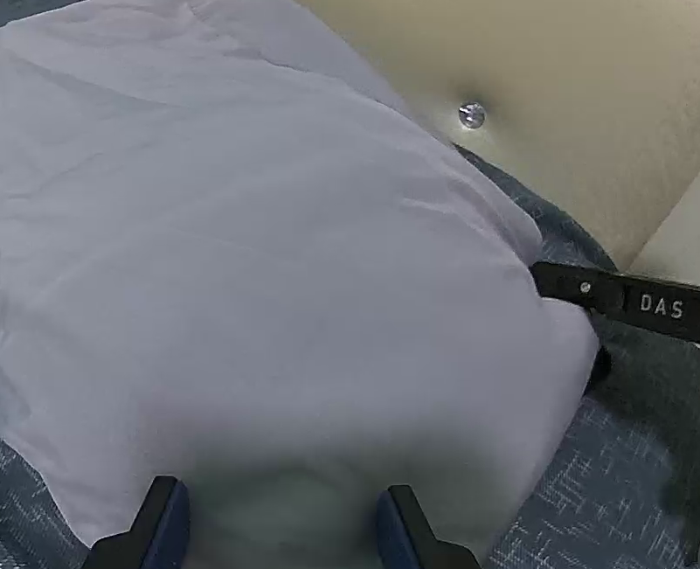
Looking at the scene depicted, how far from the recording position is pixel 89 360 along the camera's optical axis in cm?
12.4

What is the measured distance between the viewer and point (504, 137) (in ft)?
1.136

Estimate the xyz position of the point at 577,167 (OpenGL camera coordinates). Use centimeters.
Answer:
(15.2, 8.0, -32.8)

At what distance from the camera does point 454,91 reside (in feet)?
1.146

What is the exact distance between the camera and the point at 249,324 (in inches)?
5.43

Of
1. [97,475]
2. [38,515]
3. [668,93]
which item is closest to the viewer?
[97,475]

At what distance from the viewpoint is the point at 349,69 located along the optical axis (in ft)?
0.818

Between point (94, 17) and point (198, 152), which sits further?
point (94, 17)

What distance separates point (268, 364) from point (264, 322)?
12 millimetres

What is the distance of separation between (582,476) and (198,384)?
172 millimetres

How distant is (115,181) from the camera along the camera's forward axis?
15.3cm

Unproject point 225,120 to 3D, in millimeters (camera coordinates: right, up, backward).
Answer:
(-43, 60, -182)

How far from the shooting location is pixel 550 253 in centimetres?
30.6

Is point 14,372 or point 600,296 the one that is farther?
point 600,296

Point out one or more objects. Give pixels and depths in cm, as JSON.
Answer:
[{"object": "lavender cloth", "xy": [190, 246], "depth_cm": 14.5}]

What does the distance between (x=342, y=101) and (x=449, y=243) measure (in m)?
0.075

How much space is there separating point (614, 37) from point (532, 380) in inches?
9.44

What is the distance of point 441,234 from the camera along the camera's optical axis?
0.177 meters
